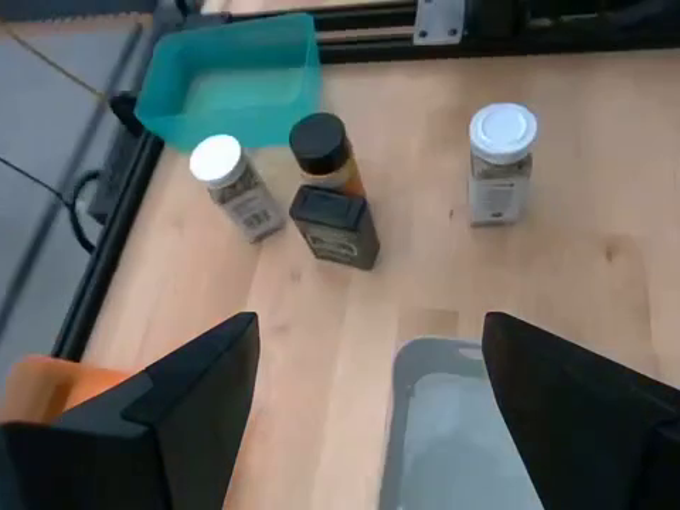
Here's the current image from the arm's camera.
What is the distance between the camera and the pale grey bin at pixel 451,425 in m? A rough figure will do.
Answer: 0.34
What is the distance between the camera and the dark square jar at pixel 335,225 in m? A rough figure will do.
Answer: 0.34
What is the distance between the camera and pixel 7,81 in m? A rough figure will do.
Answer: 2.12
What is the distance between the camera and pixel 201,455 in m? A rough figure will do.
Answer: 0.07
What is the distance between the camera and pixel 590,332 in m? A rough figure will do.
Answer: 0.35
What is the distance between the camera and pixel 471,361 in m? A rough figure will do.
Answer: 0.32
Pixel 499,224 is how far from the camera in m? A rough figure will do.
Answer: 0.40
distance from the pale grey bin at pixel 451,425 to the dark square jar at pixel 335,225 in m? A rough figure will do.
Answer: 0.17
